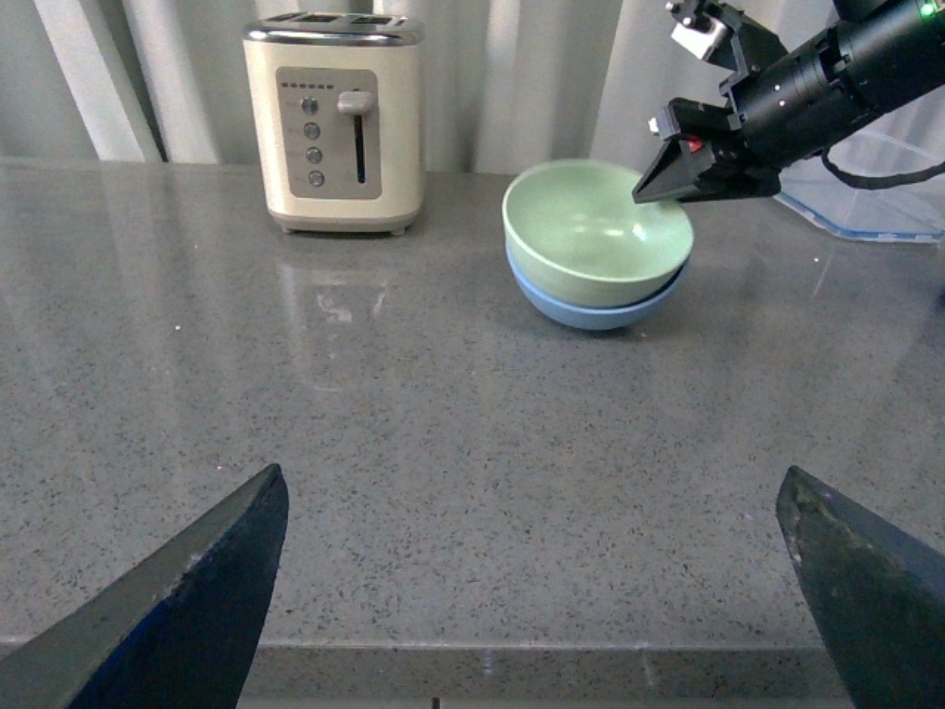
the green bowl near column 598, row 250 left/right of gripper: Right.
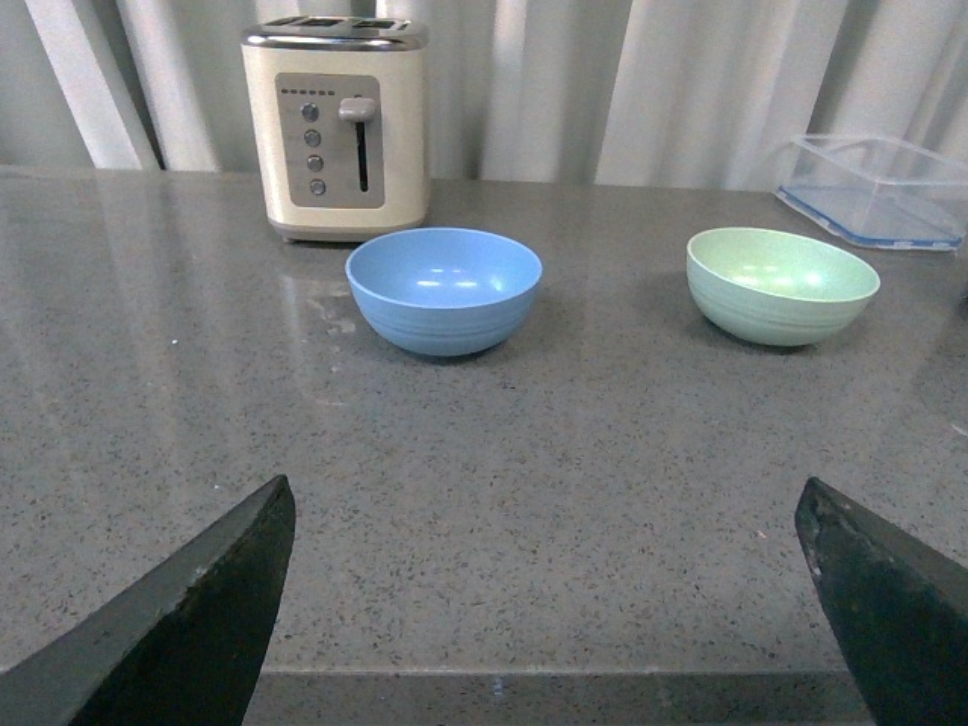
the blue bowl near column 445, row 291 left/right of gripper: Left.
